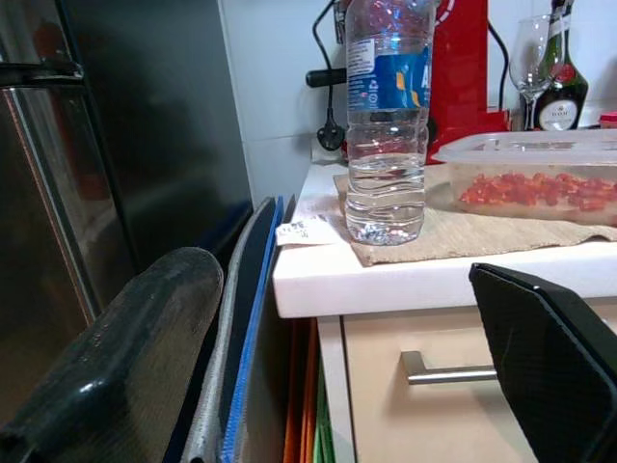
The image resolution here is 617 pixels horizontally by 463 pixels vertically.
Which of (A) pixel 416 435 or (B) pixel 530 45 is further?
(B) pixel 530 45

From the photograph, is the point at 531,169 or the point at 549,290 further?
the point at 531,169

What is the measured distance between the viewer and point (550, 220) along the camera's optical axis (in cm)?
31.0

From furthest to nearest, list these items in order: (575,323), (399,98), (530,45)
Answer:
(530,45)
(399,98)
(575,323)

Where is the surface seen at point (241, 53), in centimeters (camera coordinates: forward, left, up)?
(72.6, 13.5, 34.2)

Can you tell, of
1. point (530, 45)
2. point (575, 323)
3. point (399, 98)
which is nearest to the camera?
point (575, 323)

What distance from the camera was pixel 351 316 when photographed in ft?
0.983

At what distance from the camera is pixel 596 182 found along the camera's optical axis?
28.6cm

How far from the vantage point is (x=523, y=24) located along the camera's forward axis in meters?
0.644

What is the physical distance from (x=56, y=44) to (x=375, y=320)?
29.2 centimetres

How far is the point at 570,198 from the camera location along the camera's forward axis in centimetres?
29.8

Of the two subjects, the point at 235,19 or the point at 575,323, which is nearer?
the point at 575,323

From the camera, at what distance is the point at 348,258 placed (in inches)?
11.97

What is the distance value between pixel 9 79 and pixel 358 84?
0.215 metres

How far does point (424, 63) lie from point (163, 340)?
0.262 meters

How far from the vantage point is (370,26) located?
0.256 metres

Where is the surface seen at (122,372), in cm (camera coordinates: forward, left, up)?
(5.9, 2.9, -2.1)

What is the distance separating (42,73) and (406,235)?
27.5 cm

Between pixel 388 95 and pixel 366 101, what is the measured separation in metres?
0.016

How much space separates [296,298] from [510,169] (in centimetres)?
20.0

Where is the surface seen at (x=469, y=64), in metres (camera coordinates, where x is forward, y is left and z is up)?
(0.550, -0.221, 0.245)

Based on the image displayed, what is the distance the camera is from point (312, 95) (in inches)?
29.30

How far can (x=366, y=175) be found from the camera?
0.296 meters
